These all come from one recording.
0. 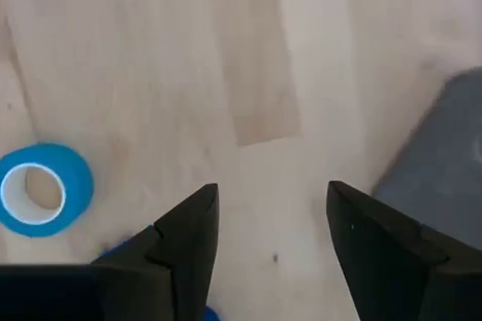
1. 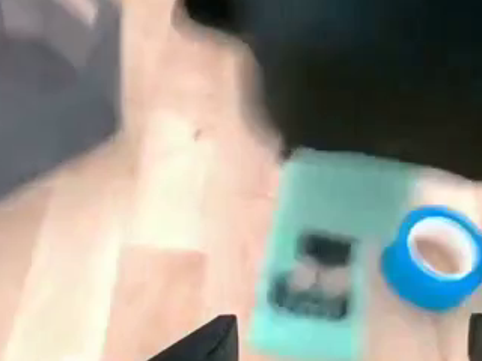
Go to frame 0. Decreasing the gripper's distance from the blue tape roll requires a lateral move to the left.
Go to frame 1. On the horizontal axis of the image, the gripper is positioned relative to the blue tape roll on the left.
